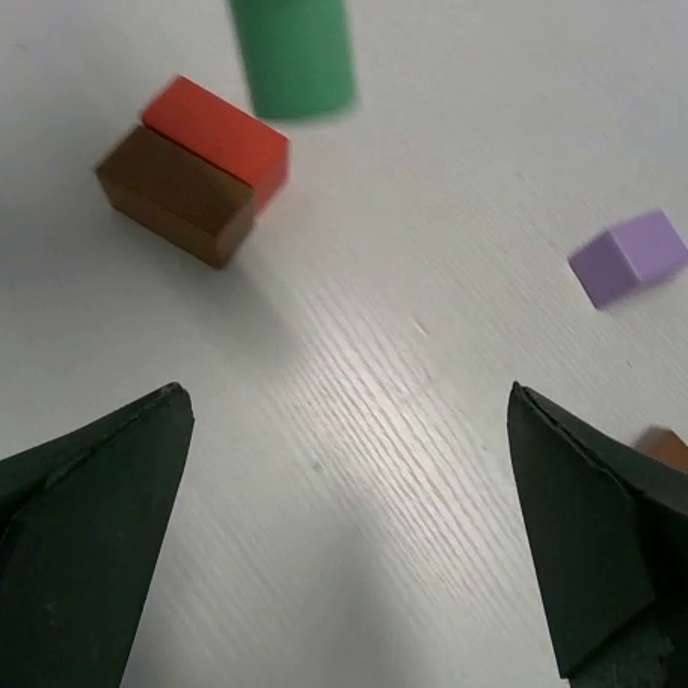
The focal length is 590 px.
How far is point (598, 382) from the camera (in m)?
0.272
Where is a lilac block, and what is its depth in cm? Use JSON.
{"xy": [638, 251], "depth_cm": 27.1}
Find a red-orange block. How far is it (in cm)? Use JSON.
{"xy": [207, 125], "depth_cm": 25.5}
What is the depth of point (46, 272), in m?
0.252
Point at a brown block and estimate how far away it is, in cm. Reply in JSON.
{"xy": [166, 189], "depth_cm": 24.2}
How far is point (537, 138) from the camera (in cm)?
31.6
